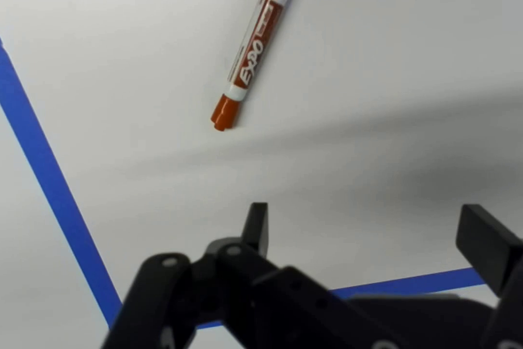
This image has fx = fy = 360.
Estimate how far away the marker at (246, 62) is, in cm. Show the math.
True span ≈ 1.9 cm
Opposite edges: (235, 57), (259, 68)
Span in the image = √((259 - 235)² + (68 - 57)²) = 26 px
Depth = focal length · true span / span in the image = 360 · 1.9 / 26 = 26.3 cm
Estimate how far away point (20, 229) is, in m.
0.33
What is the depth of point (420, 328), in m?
0.09
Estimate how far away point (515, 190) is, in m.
0.32
